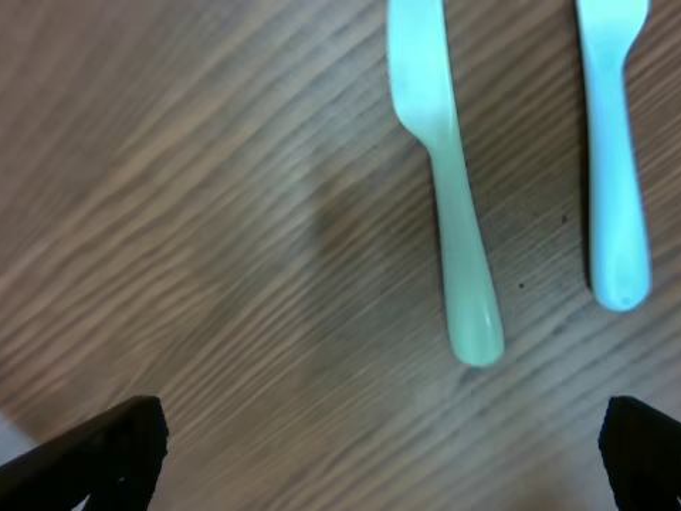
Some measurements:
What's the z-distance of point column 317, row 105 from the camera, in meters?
around 0.175 m
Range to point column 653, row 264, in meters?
around 0.174 m
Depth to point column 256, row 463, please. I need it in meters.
around 0.235 m
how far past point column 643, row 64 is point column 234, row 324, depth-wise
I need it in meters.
around 0.058 m
